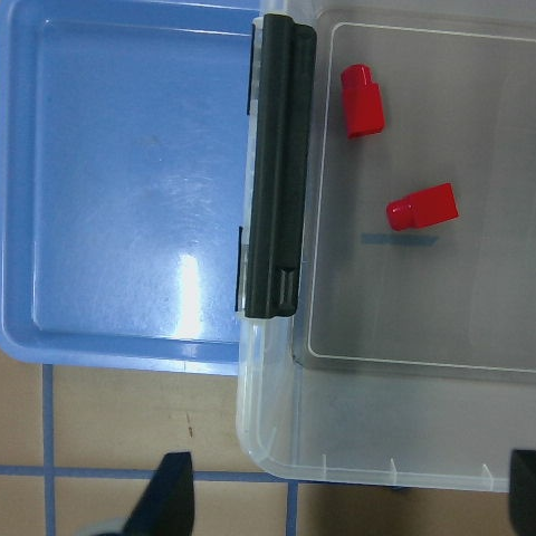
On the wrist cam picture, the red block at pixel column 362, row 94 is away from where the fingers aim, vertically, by 17.7 cm up.
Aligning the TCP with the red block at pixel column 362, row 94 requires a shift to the right.
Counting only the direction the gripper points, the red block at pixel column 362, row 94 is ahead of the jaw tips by 29.9 cm.
